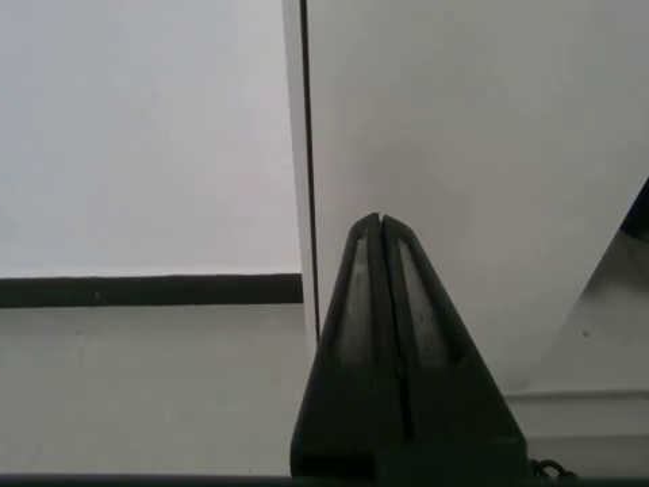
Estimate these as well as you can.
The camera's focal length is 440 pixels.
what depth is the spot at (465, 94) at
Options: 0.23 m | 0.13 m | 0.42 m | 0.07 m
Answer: 0.23 m
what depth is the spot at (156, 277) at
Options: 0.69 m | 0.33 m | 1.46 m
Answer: 0.69 m
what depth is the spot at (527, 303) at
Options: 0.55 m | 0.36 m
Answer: 0.36 m
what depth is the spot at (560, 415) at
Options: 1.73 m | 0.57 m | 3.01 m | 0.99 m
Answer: 0.57 m
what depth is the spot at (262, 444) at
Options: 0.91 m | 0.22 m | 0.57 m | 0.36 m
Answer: 0.57 m
